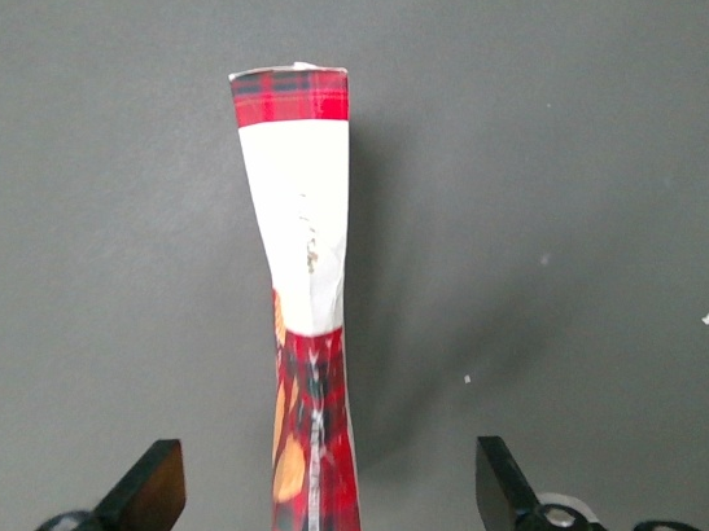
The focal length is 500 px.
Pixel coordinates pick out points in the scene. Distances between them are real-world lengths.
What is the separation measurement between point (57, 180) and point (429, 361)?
23.5 centimetres

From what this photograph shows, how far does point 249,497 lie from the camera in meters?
0.308

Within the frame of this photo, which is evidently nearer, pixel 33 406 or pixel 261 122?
pixel 261 122

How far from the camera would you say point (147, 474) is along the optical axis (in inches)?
4.90

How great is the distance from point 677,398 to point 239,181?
298mm

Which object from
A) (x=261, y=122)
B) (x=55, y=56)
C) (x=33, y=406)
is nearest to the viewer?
(x=261, y=122)

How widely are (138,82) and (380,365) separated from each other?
209 millimetres

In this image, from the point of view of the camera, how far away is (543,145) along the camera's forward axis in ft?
0.937

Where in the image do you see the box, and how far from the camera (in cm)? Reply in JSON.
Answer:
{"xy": [307, 352], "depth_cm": 18.8}

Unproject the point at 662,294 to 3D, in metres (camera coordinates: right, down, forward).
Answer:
(0.187, 0.018, 0.299)

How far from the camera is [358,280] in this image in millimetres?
293

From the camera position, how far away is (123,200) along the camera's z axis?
0.283m

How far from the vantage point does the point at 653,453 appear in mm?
313

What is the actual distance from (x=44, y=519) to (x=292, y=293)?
0.817 ft

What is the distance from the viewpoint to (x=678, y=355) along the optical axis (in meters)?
0.304

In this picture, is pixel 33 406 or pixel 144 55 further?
pixel 33 406

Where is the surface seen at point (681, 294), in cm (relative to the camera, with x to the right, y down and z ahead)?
(19.8, 1.8, 29.9)

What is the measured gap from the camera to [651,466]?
0.314 m
